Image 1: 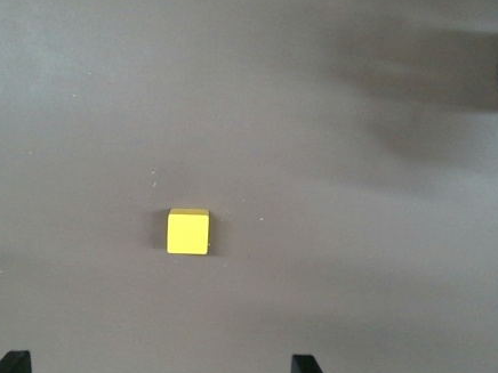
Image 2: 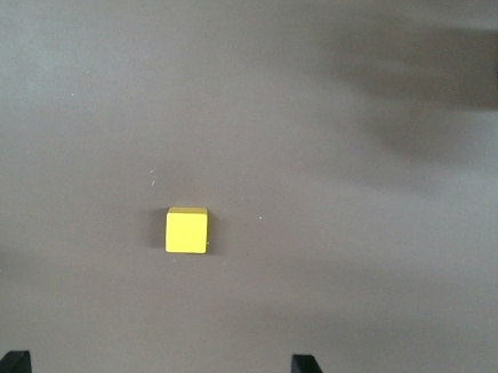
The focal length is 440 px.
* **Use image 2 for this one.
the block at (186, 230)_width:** 53 millimetres.
